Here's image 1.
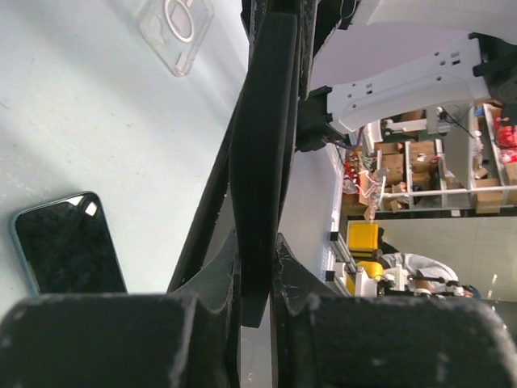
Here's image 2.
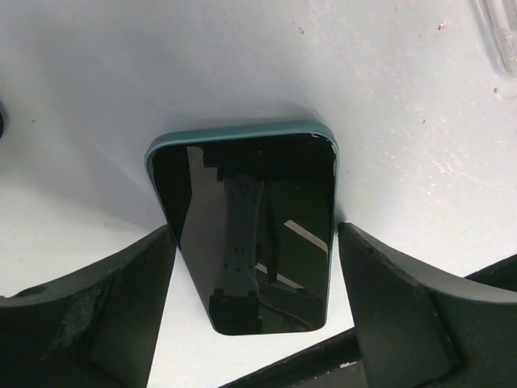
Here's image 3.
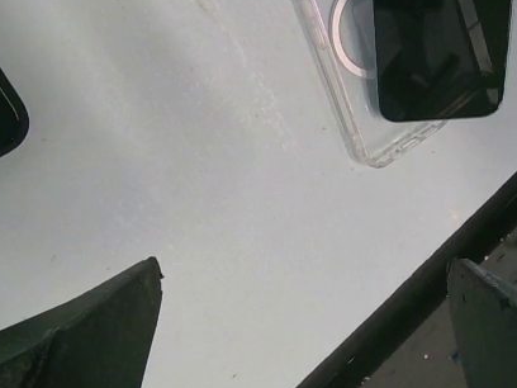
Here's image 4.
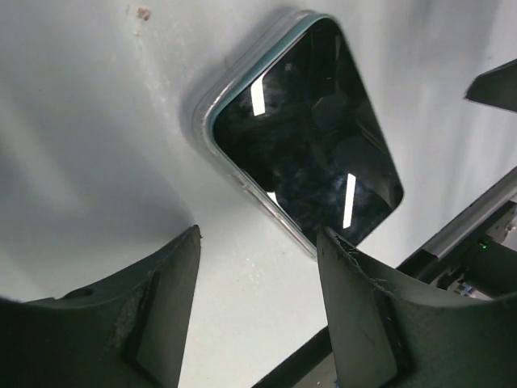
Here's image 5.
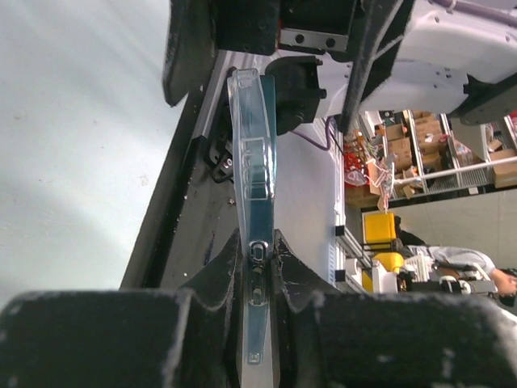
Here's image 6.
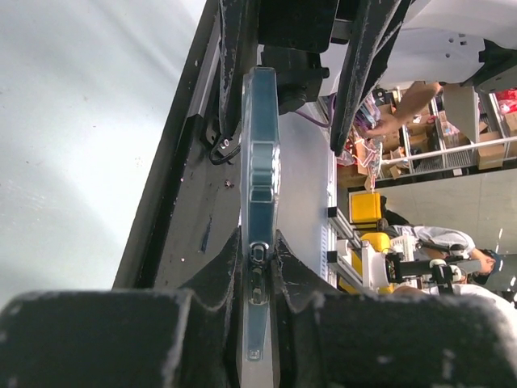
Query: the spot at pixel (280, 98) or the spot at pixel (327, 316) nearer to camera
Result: The spot at pixel (327, 316)
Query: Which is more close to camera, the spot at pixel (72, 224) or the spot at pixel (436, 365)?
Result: The spot at pixel (436, 365)
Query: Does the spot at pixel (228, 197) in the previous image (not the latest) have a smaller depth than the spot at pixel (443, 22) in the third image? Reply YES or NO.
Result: NO
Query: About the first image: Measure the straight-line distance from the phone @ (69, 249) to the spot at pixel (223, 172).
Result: 10.0 inches
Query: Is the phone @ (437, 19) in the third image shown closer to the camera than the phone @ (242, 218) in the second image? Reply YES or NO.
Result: NO
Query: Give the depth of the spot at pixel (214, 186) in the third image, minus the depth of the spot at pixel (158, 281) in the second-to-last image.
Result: -2.6 inches
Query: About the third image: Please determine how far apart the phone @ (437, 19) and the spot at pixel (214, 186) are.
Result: 6.1 inches
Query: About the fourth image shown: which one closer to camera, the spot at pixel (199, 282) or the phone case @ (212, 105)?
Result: The phone case @ (212, 105)
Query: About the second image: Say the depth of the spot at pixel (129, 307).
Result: 3.9 inches
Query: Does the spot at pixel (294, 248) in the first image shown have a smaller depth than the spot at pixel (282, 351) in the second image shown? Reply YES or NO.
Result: NO
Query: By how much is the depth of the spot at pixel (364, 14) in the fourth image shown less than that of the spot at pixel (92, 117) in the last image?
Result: 4.6 inches
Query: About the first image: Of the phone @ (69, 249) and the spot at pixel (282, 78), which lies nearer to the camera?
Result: The spot at pixel (282, 78)
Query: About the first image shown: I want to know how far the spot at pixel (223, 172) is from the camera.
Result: 18.7 inches
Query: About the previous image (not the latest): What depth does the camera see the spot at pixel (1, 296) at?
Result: 8.4 inches
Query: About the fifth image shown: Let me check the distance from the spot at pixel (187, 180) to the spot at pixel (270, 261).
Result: 12.0 inches
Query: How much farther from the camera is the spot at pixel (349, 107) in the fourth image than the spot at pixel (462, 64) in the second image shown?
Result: 1.9 inches
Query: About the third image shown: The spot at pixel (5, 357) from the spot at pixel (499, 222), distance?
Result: 14.7 inches
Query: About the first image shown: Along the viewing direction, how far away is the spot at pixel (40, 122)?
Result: 9.7 inches
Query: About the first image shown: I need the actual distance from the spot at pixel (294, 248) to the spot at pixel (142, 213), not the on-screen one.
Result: 16.7 inches
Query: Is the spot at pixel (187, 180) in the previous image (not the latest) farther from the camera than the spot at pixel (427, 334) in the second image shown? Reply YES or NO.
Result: YES
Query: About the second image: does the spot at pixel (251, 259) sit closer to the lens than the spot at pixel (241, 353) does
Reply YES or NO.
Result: YES
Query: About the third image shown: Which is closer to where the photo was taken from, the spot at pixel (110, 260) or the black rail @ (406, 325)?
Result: The spot at pixel (110, 260)
